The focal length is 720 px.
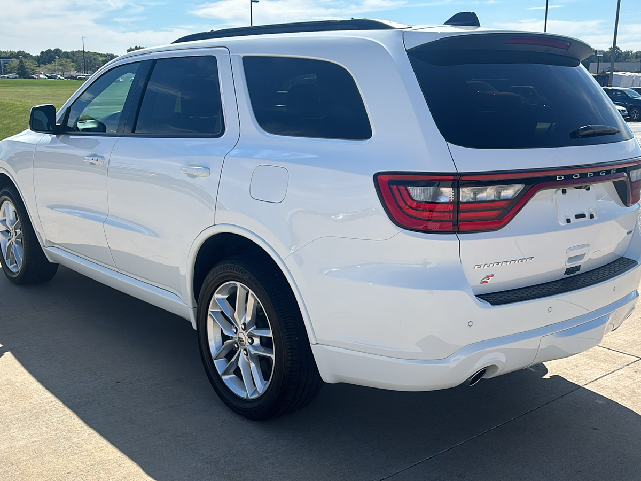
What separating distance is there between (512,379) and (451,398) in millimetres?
480

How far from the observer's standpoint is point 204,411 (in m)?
3.69

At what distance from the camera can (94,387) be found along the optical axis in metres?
3.91

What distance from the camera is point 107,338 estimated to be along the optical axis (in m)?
4.69

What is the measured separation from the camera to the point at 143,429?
346 centimetres

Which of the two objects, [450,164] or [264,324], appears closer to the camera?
[450,164]

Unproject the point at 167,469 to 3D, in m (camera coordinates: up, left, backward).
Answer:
(-1.00, 0.67, -3.12)

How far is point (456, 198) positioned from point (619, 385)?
2.02m

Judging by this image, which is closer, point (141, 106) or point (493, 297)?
point (493, 297)

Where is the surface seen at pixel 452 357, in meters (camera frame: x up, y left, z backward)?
(-0.46, -0.52, -2.83)

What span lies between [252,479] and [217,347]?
34.2 inches

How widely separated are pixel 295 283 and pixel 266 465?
821mm

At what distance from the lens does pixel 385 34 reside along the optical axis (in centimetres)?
309

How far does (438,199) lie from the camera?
2.74 metres

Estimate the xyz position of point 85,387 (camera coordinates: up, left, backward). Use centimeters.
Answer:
(-80, 128, -391)

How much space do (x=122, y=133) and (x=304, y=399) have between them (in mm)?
2016

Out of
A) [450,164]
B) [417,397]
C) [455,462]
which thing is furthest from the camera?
[417,397]

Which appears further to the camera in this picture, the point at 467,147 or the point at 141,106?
the point at 141,106

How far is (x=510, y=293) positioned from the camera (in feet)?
9.62

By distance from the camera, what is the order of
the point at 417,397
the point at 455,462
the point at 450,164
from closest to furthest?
the point at 450,164 → the point at 455,462 → the point at 417,397

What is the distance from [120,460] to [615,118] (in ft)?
9.30

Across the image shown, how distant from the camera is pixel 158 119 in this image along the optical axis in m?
4.11

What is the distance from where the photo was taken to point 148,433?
11.3 feet
